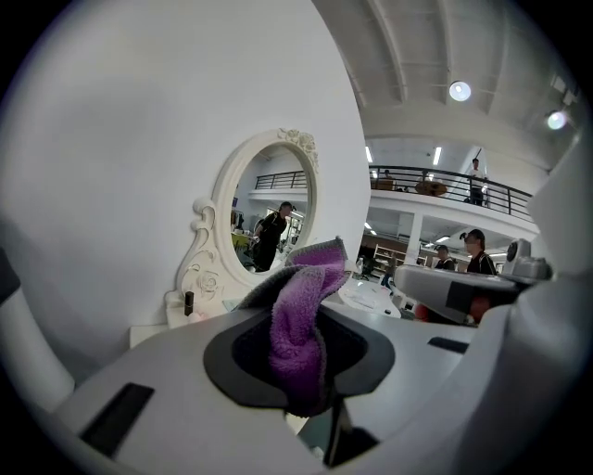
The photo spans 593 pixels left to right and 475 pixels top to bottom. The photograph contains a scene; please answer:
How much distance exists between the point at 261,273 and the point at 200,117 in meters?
0.58

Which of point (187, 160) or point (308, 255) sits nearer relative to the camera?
point (308, 255)

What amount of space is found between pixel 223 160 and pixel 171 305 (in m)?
0.43

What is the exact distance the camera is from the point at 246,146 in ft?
1.22

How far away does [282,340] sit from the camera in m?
0.07

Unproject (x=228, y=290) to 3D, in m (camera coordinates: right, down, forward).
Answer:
(-0.233, 0.195, 0.440)

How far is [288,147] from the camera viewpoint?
1.723ft

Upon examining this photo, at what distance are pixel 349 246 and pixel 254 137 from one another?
1.38 metres

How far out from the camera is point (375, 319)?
7.0 centimetres

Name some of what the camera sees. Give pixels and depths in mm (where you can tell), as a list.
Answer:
- mirror [270,224]
- cloth [302,325]: 75 mm

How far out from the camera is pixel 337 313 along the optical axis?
82 mm

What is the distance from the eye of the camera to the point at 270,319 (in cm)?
7.8

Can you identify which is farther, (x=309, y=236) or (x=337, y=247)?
(x=309, y=236)

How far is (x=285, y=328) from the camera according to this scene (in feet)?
0.25

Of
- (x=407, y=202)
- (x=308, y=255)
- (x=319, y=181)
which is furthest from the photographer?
(x=407, y=202)

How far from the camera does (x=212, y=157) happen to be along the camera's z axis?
0.32m

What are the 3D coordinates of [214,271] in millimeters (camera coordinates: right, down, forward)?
(-247, 112, 386)

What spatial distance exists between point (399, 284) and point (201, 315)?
0.47m
